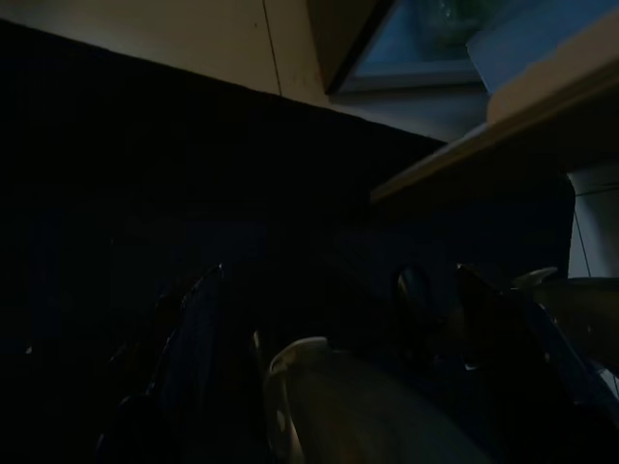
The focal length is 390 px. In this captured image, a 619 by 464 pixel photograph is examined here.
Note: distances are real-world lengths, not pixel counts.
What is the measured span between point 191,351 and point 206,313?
1.3cm

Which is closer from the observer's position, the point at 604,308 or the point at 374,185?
the point at 604,308

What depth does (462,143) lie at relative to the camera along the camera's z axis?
0.40 metres

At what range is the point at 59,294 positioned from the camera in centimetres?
55.2

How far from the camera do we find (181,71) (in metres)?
0.66

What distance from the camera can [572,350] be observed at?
0.07m

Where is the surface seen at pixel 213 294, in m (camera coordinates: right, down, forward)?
(-0.025, 0.016, 0.097)

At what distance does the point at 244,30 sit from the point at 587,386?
76.7cm

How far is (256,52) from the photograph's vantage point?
0.70 meters

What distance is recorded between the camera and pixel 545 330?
73 mm

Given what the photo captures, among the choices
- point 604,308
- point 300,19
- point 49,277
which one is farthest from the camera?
point 300,19

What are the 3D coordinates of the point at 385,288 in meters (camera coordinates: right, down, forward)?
(0.130, 0.104, 0.675)

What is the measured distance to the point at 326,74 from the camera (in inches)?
25.55

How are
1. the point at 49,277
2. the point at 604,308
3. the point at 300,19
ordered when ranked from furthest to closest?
the point at 300,19, the point at 49,277, the point at 604,308

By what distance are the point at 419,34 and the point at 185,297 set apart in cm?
65.5

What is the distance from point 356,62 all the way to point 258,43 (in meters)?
0.23

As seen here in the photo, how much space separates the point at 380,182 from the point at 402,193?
6.23 inches

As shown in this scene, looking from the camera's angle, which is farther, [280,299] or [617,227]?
[617,227]

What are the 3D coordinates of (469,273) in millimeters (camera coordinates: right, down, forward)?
(41, 11, 98)

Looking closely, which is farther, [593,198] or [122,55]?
[593,198]

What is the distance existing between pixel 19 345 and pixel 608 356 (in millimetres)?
698

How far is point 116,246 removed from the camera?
58.0cm

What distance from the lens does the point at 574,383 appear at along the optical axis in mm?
65
